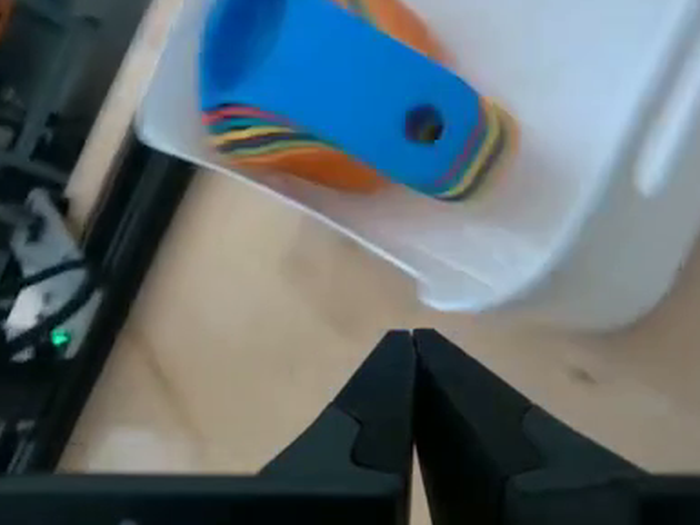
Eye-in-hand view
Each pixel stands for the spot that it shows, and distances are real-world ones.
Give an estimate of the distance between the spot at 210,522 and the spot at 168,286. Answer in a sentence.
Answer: They're about 33.0 cm apart.
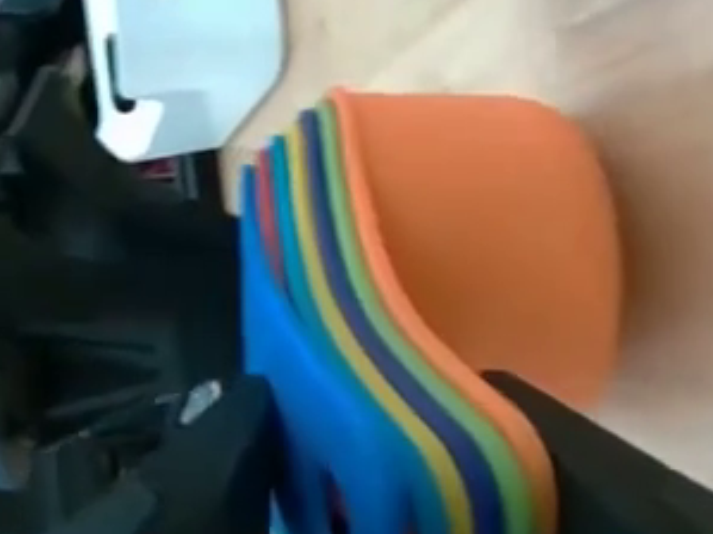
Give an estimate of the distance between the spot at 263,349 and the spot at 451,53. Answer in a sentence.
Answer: They're about 15.3 cm apart.
